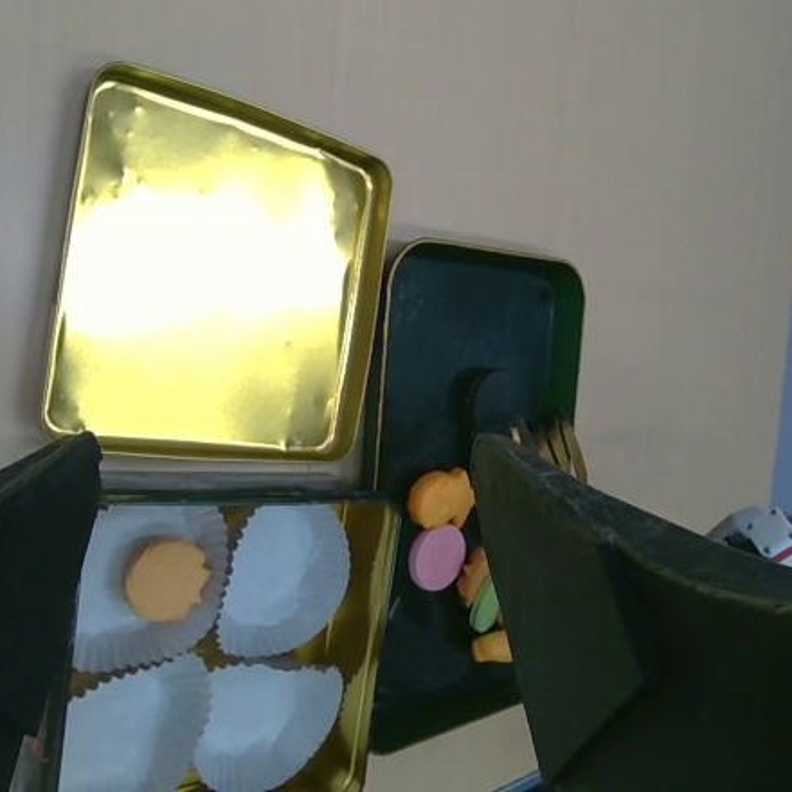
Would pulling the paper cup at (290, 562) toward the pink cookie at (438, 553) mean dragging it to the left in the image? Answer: no
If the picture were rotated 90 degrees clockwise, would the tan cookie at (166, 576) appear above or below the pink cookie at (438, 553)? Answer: above
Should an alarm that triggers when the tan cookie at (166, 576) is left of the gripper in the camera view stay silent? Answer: no
